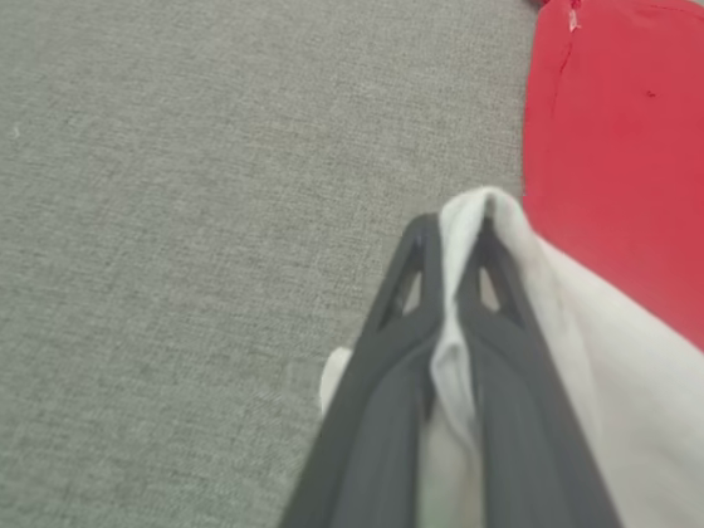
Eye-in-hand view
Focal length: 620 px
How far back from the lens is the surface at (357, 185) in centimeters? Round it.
21
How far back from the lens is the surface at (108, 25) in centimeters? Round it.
27
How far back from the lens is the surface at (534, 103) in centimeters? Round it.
24
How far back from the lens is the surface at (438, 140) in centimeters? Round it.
23
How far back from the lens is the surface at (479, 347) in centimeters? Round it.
7
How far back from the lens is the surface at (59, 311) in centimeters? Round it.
19
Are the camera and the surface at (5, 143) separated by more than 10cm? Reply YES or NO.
YES
